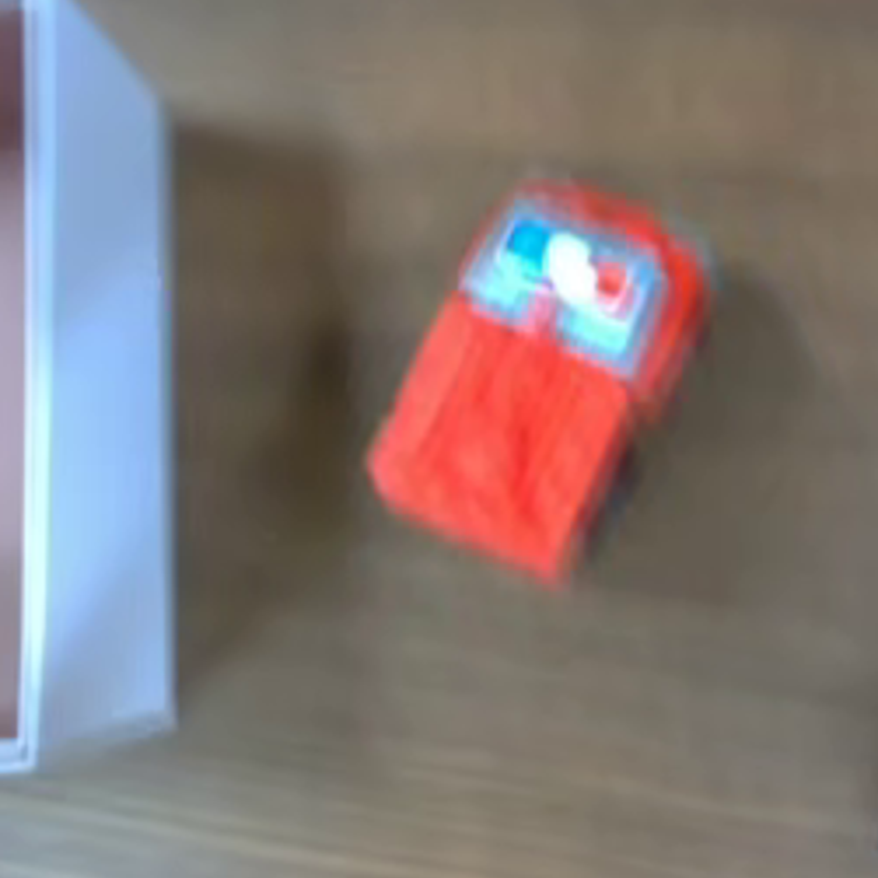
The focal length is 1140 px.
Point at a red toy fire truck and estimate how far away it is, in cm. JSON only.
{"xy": [568, 327], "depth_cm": 25.7}
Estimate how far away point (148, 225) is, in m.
0.339
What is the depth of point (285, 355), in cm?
34.4
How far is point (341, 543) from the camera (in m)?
0.328
